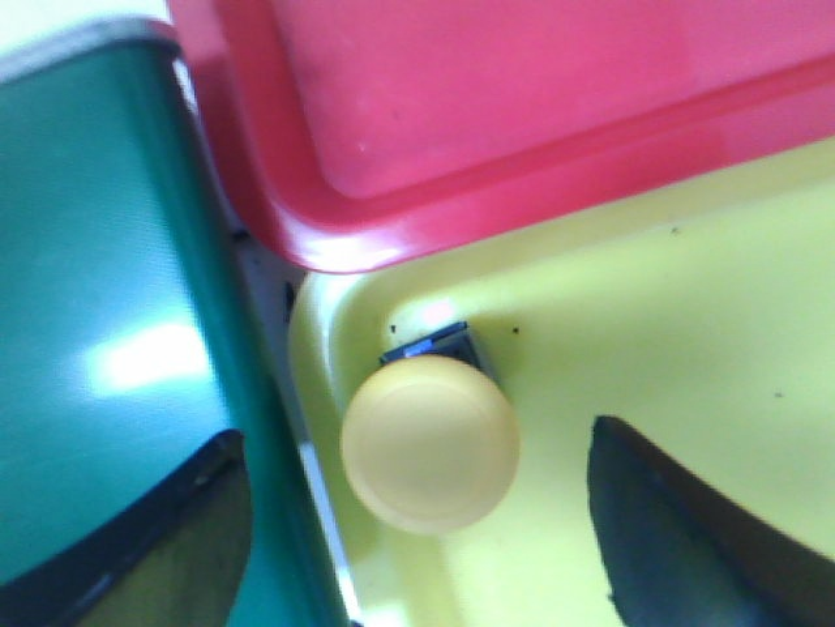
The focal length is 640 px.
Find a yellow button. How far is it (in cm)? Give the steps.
Position in the image: (431, 431)
Edges: (430, 355), (430, 533)
Apparent size = 533 - 355 = 178 px
Real size ~ 3.8 cm
Distance from the camera = focal length * real size / apparent size = 640 * 3.8 / 178 = 13.7 cm
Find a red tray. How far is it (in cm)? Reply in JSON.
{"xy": [384, 133], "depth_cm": 20.8}
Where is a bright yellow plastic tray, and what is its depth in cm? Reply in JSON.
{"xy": [671, 307], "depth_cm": 20.3}
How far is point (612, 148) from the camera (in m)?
0.173
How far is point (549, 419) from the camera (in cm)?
20.9
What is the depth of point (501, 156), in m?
0.204
